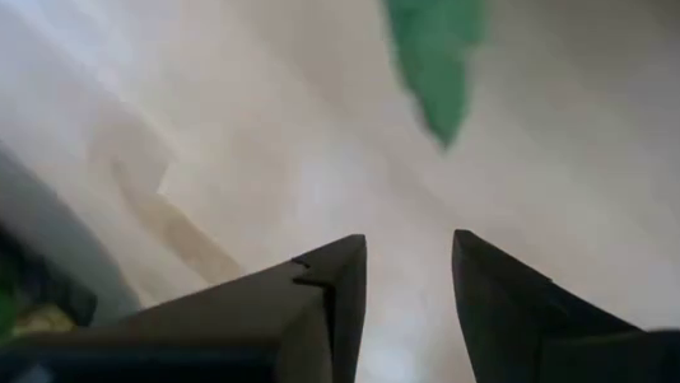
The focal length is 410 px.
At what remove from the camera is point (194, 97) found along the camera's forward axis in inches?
7.11

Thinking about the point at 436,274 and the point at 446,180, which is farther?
the point at 436,274

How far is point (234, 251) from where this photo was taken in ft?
0.785

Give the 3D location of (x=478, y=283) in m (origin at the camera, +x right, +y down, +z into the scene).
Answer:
(0.029, 0.019, 0.086)

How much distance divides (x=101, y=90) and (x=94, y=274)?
0.226m

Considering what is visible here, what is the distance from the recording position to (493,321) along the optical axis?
0.258 feet

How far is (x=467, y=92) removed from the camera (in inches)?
4.83

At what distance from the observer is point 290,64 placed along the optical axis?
0.147 meters

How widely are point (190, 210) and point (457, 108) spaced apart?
16.8cm

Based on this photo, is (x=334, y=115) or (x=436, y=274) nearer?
(x=334, y=115)

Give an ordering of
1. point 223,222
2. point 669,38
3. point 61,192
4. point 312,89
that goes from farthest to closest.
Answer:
point 61,192 → point 223,222 → point 312,89 → point 669,38

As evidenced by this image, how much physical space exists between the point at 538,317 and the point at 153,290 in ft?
1.075

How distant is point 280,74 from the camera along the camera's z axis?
15.2 centimetres

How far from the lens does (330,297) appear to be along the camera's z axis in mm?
74

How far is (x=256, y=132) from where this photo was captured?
0.175 metres

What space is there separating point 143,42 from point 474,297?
0.167 meters

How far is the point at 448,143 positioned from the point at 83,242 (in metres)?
0.324

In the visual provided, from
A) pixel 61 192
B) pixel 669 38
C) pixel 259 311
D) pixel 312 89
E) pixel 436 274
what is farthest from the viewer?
pixel 61 192

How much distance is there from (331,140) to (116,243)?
23.0cm

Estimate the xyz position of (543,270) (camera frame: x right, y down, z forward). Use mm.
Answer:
(75, 29, 147)

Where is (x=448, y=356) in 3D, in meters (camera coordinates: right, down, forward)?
(0.055, 0.083, 0.204)

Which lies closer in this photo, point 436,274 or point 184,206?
point 436,274

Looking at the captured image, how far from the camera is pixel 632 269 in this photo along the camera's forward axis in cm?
13.0
